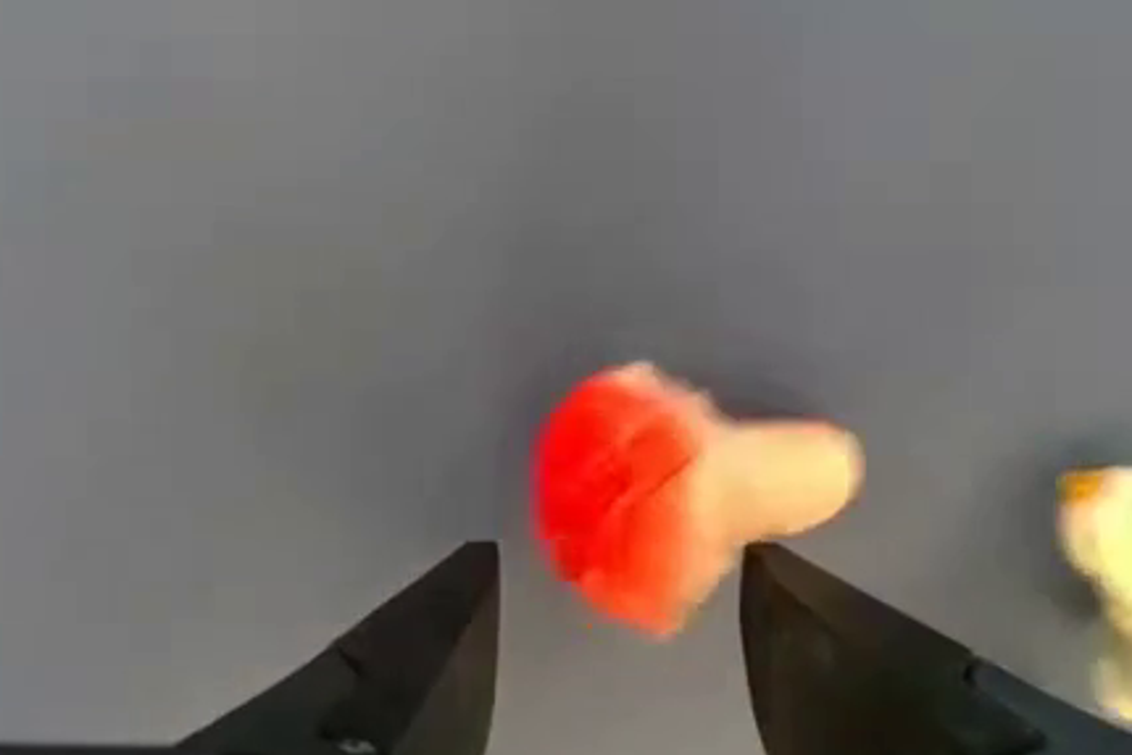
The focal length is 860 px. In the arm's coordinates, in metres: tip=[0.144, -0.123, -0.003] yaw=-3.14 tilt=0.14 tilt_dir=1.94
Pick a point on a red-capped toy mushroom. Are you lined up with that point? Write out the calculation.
Red-capped toy mushroom: pixel (680, 493)
Where the gripper would land: (584, 530)
Gap right in the picture ≈ 0.013 m
Gap up in the picture ≈ 0.007 m
Picture right, in the arm's axes = (cos(yaw), sin(yaw)) = (cos(-3.14), sin(-3.14)) = (-1.000, -0.002)
Picture up, in the arm's axes = (-sin(yaw), cos(yaw)) = (0.002, -1.000)
Move = gap right · picture right + gap up · picture up = 0.013 · (-1.000, -0.002) + 0.007 · (0.002, -1.000) = (-0.013, -0.007) m
New position = tip + move = (0.144, -0.123) + (-0.013, -0.007) = (0.131, -0.130) m
Length of the move = √((-0.013)² + (-0.007)²) = 0.015 m
Lined up (within 0.02 m)? 0.015 < 0.02, so yes
